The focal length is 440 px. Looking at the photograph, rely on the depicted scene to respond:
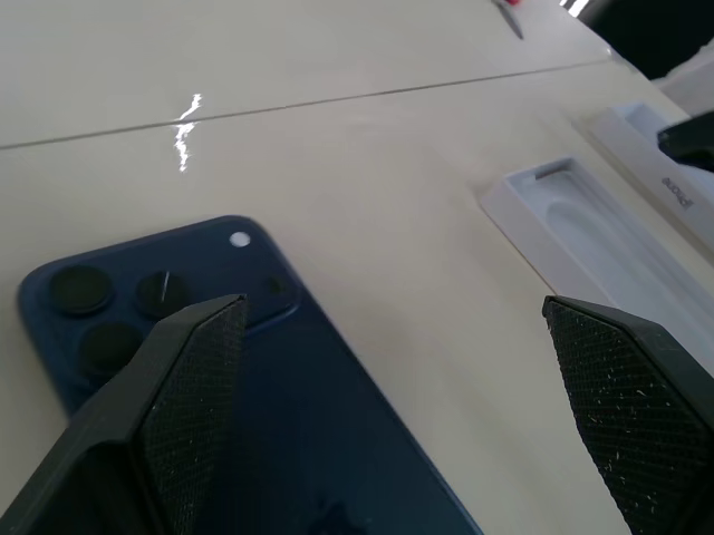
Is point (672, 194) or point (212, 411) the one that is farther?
point (672, 194)

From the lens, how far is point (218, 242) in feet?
0.491

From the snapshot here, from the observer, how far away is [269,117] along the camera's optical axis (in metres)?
0.214

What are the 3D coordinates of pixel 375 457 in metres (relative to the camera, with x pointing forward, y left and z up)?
(0.134, -0.006, -0.057)

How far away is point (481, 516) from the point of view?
0.138m

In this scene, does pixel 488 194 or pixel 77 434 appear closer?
pixel 77 434

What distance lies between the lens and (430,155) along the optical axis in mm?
254

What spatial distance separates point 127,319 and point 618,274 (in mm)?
264

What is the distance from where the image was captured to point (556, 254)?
22.9cm

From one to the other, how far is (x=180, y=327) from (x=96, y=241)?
84 mm

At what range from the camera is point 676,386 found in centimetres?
6.3

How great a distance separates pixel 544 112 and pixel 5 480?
40.9 cm

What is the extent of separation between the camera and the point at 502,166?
282 millimetres

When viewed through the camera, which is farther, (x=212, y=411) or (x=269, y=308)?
(x=269, y=308)

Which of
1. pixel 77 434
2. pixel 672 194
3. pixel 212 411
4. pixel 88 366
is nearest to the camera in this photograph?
pixel 77 434

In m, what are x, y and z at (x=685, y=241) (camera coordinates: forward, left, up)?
(0.341, -0.258, 0.023)

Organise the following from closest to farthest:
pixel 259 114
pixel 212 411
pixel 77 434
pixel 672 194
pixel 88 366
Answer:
pixel 77 434, pixel 212 411, pixel 88 366, pixel 259 114, pixel 672 194

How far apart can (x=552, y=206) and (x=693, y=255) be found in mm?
148

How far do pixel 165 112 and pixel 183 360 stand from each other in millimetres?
155

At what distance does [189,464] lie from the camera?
69 mm

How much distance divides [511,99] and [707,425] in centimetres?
34.9

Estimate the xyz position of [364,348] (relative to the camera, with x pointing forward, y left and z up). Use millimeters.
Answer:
(159, -2, -28)

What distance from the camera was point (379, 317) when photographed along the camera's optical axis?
0.556 ft
